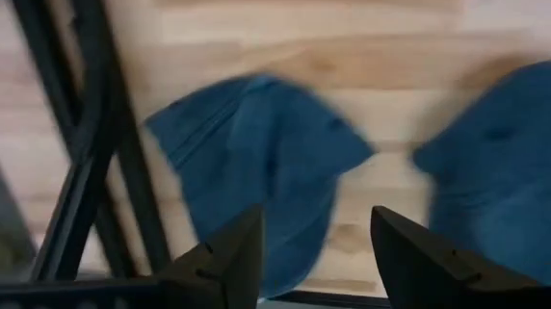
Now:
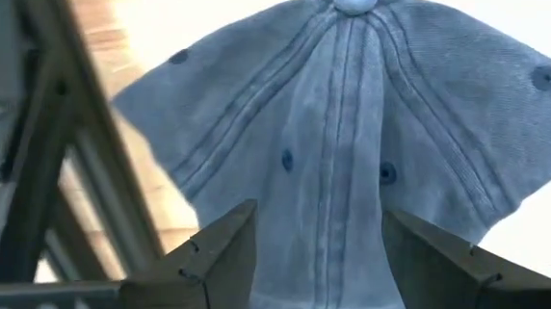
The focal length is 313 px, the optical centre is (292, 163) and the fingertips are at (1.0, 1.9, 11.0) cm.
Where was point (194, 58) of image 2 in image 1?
[181, 104]
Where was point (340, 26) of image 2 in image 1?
[250, 95]
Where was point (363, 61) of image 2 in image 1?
[261, 111]
